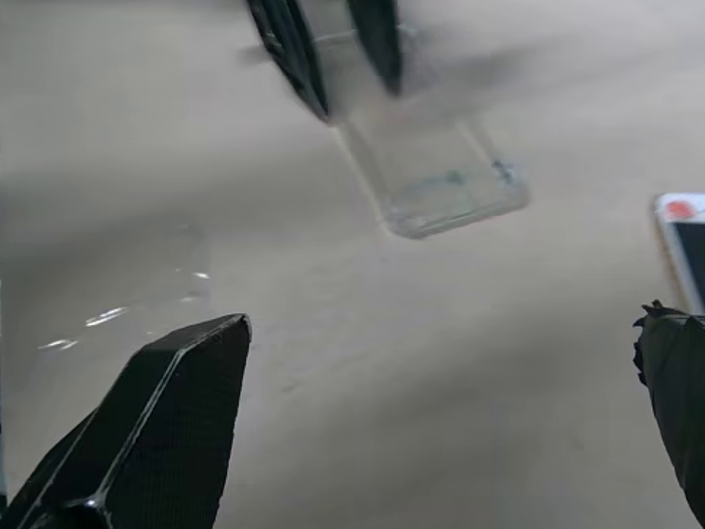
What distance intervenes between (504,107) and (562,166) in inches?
1.65

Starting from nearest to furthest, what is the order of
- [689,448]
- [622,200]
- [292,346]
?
[689,448] → [292,346] → [622,200]

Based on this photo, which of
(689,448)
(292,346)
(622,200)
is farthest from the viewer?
(622,200)

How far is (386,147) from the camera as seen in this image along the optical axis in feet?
0.82

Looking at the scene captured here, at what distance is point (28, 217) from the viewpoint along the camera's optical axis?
227mm

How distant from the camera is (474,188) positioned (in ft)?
0.78

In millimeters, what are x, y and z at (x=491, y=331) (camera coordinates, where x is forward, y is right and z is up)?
(199, 49, -24)

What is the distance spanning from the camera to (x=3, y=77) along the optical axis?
0.27m

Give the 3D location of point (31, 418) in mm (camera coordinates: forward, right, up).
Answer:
(183, -100, -48)

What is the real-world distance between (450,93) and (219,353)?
21.4 centimetres

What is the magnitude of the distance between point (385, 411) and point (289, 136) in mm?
129

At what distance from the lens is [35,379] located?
191 mm

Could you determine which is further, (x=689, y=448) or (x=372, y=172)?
(x=372, y=172)

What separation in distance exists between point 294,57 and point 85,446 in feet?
0.70

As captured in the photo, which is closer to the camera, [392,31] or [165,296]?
[165,296]

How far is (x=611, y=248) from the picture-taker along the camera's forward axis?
0.22m

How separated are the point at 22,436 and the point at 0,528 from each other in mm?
144

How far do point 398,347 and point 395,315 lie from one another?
1.3 cm

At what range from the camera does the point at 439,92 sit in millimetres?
269

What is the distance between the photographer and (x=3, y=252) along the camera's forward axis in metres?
0.22

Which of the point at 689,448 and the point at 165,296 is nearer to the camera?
the point at 689,448

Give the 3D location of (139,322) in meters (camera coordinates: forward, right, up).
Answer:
(0.201, -0.073, -0.020)

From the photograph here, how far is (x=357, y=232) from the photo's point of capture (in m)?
0.22
